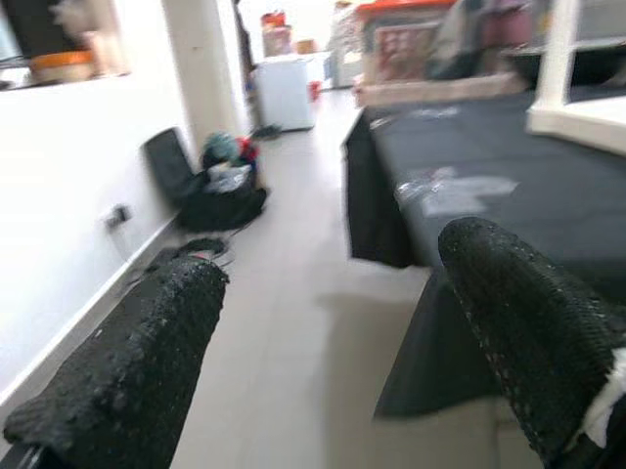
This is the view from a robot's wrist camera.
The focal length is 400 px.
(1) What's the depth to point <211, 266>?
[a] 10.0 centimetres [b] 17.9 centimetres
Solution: a
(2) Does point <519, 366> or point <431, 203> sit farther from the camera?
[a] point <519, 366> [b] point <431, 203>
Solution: b
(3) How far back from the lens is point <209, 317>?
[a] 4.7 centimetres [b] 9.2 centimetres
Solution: b
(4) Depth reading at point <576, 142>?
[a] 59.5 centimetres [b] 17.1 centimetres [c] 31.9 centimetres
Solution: a
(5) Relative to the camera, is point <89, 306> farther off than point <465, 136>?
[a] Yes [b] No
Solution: a
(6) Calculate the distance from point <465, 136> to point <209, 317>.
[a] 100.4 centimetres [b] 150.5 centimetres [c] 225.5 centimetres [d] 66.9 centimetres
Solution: d
